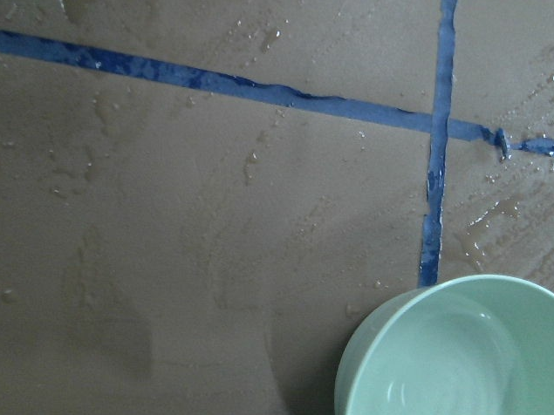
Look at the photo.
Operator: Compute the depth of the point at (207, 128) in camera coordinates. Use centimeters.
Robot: 18.8 centimeters.
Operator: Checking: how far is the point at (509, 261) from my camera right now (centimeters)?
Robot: 21.2 centimeters.
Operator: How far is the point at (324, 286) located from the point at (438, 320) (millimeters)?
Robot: 57 millimeters.
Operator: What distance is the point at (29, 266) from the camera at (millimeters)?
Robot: 170 millimeters.
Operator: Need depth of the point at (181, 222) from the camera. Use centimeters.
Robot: 18.2 centimeters.
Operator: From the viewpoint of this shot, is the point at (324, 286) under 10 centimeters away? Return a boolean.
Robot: False
